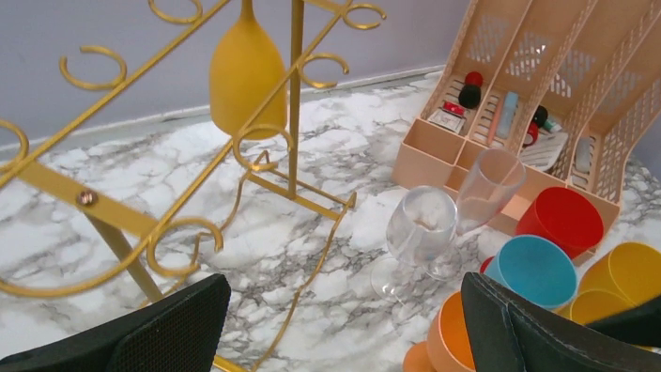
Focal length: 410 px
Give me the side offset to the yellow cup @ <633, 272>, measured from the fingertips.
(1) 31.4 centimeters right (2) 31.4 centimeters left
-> 1
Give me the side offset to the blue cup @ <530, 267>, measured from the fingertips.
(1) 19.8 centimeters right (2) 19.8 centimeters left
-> 1
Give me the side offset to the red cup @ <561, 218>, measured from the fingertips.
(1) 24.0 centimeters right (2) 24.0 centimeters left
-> 1
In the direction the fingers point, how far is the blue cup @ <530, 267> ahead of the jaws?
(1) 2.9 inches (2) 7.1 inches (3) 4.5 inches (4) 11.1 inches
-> 2
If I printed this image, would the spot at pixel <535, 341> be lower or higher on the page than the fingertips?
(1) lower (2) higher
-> 1
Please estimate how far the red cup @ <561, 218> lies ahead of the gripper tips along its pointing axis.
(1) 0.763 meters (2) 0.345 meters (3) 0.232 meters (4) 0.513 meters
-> 3
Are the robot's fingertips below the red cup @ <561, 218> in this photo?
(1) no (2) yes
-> 2
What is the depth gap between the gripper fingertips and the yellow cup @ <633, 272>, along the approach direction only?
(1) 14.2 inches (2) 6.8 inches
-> 2
